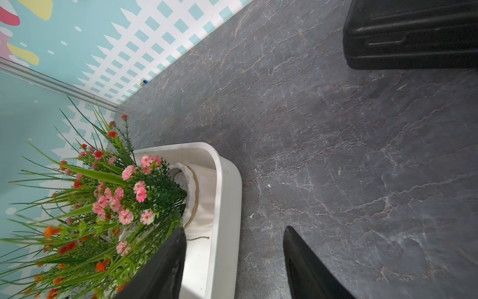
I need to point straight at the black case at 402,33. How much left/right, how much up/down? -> Adjust 135mm to the right and 103mm up.
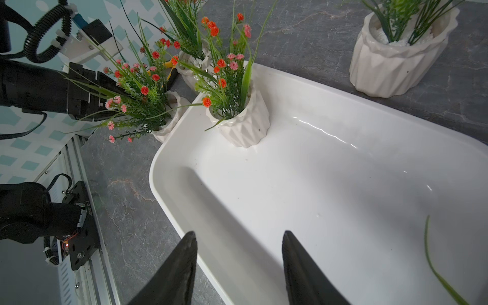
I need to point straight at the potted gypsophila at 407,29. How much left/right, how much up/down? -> Adjust 195mm to the right and 115mm up.
